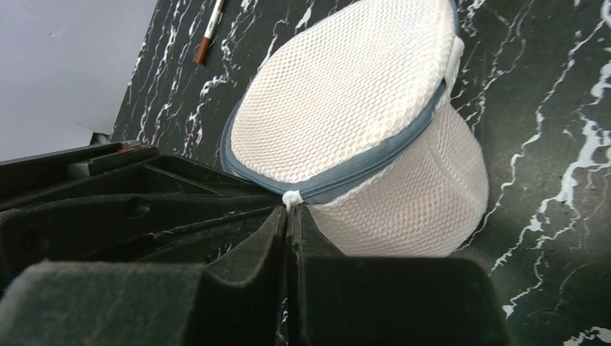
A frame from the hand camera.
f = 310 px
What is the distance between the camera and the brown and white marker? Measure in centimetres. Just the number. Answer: 48.7
